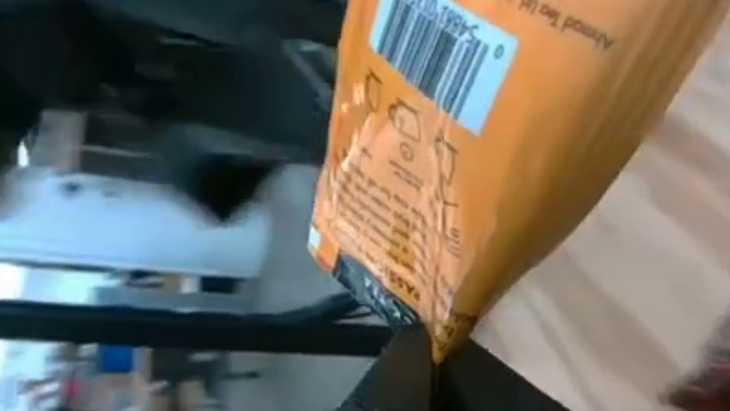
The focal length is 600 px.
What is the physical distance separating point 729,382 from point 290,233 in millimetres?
4100

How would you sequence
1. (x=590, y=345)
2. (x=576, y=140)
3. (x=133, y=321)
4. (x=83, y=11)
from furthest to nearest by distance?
(x=133, y=321), (x=590, y=345), (x=83, y=11), (x=576, y=140)

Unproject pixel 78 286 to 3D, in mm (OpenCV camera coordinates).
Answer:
(-2184, 621, 4521)

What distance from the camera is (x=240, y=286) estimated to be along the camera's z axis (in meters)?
5.22

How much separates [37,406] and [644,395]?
166.57 inches

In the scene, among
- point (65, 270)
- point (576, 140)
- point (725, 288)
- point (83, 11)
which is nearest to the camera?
point (576, 140)

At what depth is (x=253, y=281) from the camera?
513.4cm

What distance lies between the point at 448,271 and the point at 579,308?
56.5 cm

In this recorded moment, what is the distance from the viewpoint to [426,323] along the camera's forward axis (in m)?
0.10

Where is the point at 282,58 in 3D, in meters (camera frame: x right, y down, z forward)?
(-0.024, -0.042, 0.175)

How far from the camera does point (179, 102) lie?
189 millimetres

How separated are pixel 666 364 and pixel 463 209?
501 millimetres

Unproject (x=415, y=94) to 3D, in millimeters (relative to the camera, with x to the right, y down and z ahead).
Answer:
(8, -18, 97)

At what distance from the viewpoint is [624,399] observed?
540 millimetres

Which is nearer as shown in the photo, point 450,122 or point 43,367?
point 450,122

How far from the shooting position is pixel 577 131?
78mm

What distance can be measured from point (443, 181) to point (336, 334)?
645 millimetres

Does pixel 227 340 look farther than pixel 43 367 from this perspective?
No

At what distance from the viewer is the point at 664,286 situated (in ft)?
1.71

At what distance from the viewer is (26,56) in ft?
0.60

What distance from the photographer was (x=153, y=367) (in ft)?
13.69

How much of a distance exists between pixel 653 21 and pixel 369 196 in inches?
2.13

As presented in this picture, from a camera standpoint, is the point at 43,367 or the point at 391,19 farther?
the point at 43,367
